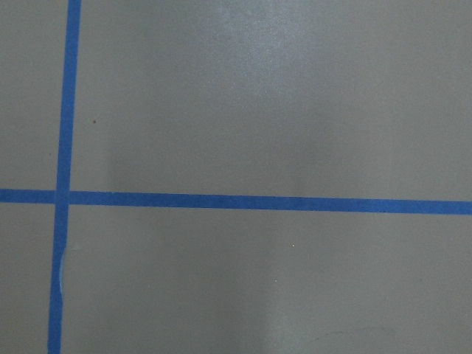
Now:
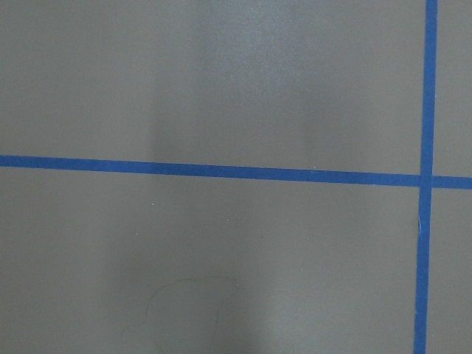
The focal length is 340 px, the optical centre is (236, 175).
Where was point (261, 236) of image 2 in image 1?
[415, 278]
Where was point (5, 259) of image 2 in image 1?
[114, 316]
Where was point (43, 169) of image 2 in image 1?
[158, 207]
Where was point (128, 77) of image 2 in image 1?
[255, 97]
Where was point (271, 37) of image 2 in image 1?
[417, 50]
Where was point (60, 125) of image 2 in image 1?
[177, 155]
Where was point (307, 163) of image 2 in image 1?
[464, 193]
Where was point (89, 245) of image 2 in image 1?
[216, 296]
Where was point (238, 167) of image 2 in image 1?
[386, 199]
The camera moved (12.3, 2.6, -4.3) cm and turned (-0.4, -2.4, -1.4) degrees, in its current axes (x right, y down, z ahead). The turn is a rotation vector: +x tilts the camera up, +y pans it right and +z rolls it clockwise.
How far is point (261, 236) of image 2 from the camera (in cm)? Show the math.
Same point in image 1: (415, 278)
Lens distortion: small
Corrected for the turn = (415, 278) rotated by (0.4, 2.4, 1.4) degrees = (431, 282)
Disparity in x = 431 - 261 = 170 px
Pixels from centre = 431 - 236 = 195 px
Depth = (focal length × move right - pixels from centre × move ahead) / disparity = (340 × 12.3 - 195 × (-4.3)) / 170 = (4182 - (-838.5)) / 170 = 5020.5 / 170 = 29.5 cm
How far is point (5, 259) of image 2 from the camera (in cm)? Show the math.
Same point in image 1: (114, 316)
Lens distortion: small
Corrected for the turn = (114, 316) rotated by (0.4, 2.4, 1.4) degrees = (127, 308)
Disparity in x = 127 - 5 = 122 px
Pixels from centre = 127 - 236 = -109 px
Depth = (focal length × move right - pixels from centre × move ahead) / disparity = (340 × 12.3 - (-109) × (-4.3)) / 122 = (4182 - 468.7) / 122 = 3713.3 / 122 = 30.4 cm
